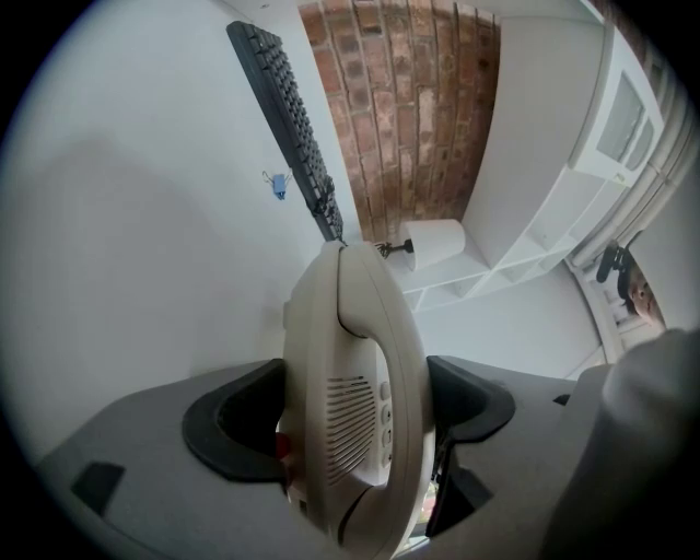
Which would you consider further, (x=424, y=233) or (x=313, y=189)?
(x=424, y=233)

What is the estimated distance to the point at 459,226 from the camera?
0.44 m

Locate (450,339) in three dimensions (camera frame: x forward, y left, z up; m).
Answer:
(0.864, -0.566, -0.354)

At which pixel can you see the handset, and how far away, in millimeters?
(375,295), 97 millimeters

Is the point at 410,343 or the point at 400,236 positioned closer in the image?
the point at 410,343

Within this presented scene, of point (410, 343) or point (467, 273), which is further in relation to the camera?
point (467, 273)

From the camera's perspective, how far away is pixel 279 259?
168mm

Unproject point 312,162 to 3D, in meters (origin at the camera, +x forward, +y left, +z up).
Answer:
(0.247, 0.071, 0.201)

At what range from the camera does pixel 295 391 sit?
0.09 m

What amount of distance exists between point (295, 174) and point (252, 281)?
0.20 m

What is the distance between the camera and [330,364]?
0.09 meters

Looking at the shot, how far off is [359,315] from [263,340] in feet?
0.28

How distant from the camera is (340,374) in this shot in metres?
0.09

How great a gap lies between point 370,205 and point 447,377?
1.986 ft

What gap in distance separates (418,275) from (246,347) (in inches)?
21.20

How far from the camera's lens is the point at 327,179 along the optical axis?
324 mm

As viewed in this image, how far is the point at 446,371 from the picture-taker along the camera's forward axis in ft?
0.25

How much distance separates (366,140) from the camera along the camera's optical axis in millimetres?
384
